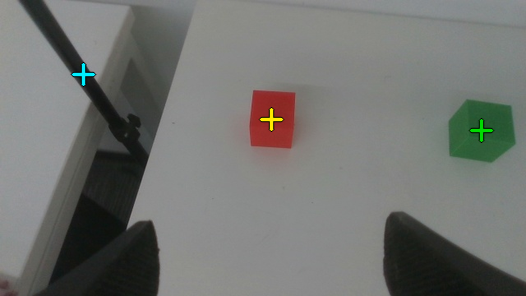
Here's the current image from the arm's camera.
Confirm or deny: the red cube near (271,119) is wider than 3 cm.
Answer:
Yes.
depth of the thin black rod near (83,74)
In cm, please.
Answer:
40.8
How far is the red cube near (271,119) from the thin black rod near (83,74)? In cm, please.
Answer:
21.1
